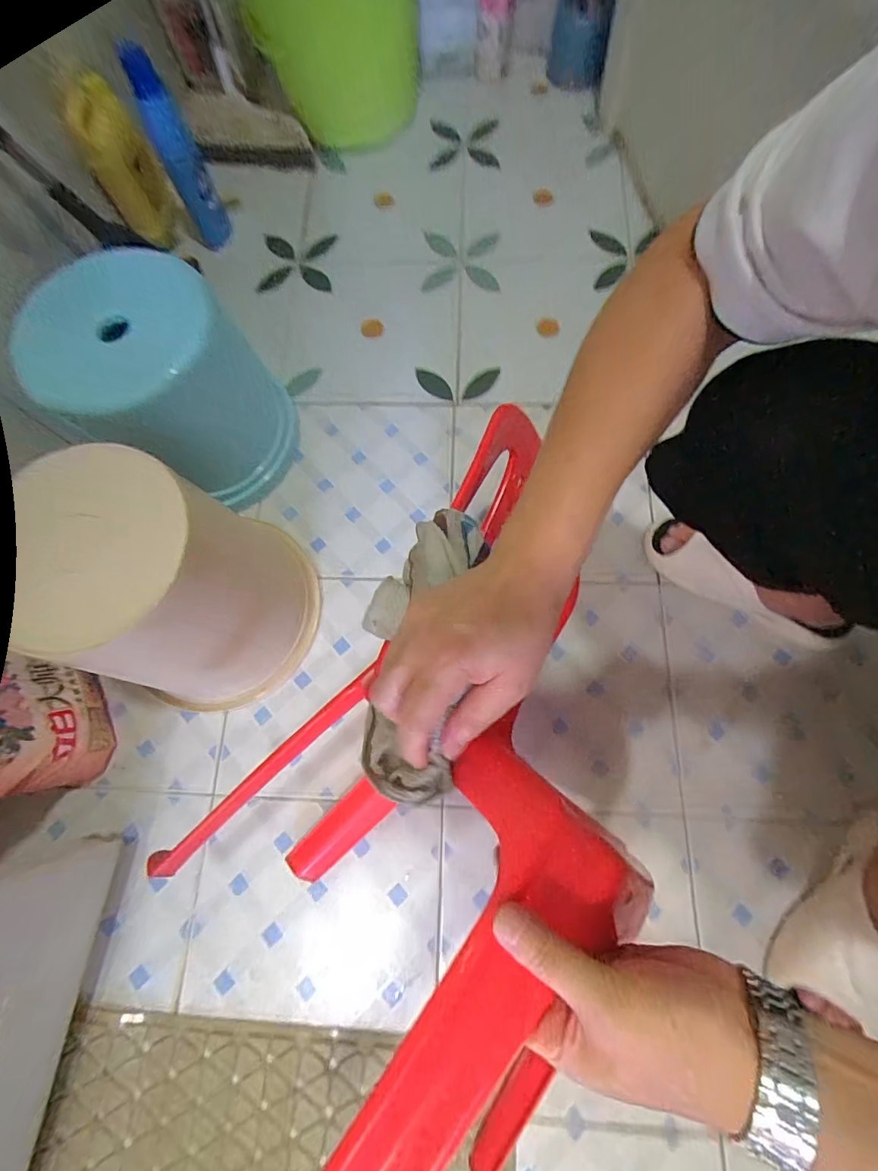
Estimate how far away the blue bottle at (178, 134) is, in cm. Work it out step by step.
Edge pixels: (122, 40), (225, 244)
True size ≈ 38.0 cm
Size in pixels = √((225 − 122)² + (244 − 40)²) = 229 px
Focal length ≈ 460 px
Distance from the camera = focal length × true size / size in pixels = 460 × 38.0 / 229 = 76.3 cm
